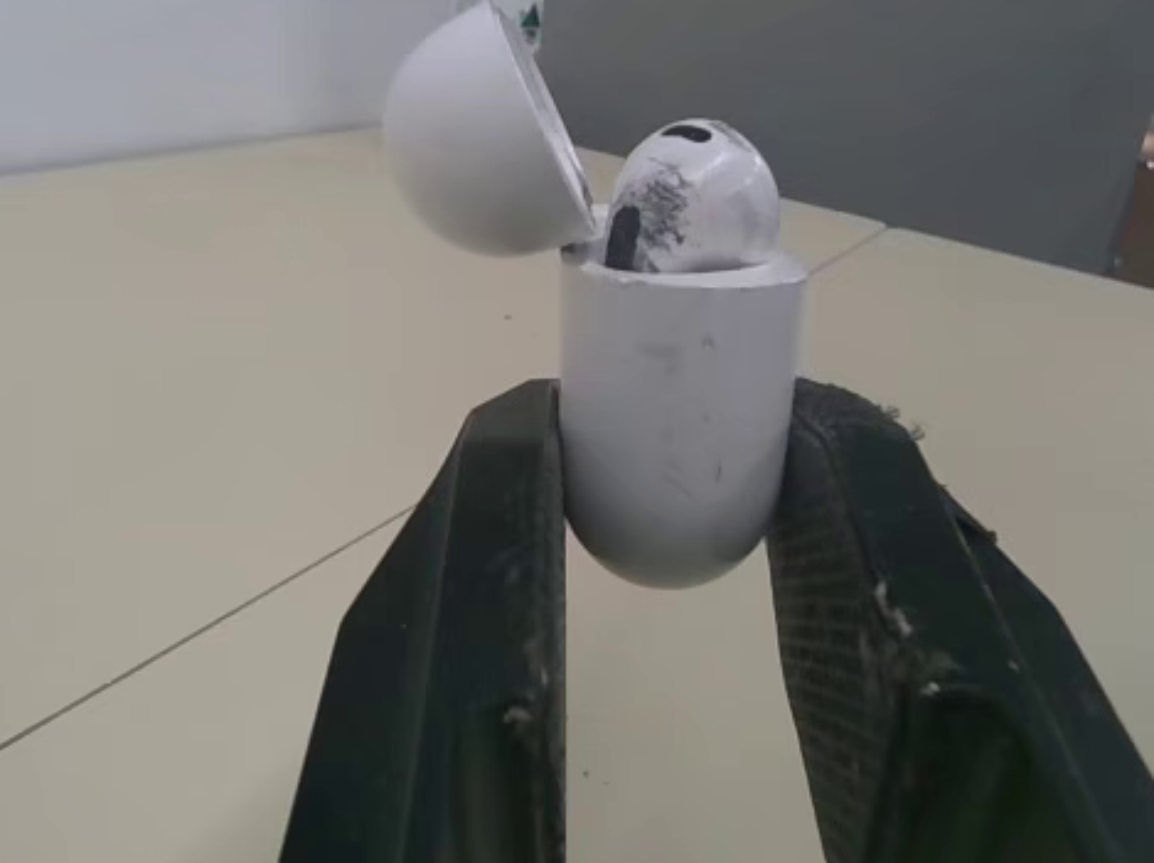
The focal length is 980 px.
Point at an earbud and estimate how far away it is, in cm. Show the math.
Location: (695, 205)
Edge pixels: (613, 195), (778, 195)
Size in pixels = 778 - 613 = 165 px
Actual size ≈ 1.3 cm
Distance = focal length × actual size / size in pixels = 980 × 1.3 / 165 = 7.7 cm
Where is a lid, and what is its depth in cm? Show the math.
Location: (481, 158)
Edge pixels: (427, 38), (524, 253)
Size in pixels = √((524 - 427)² + (253 - 38)²) = 236 px
Actual size ≈ 1.8 cm
Distance = focal length × actual size / size in pixels = 980 × 1.8 / 236 = 7.5 cm
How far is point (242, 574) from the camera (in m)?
0.257
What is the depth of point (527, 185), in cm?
7.4
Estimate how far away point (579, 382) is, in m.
0.080
